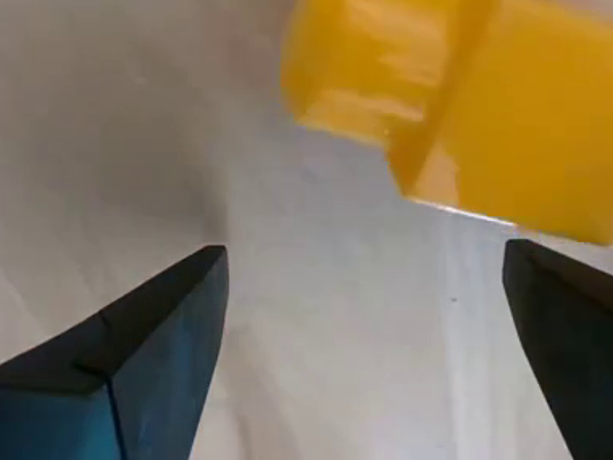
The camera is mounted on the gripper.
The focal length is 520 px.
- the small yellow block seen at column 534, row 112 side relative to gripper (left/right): right
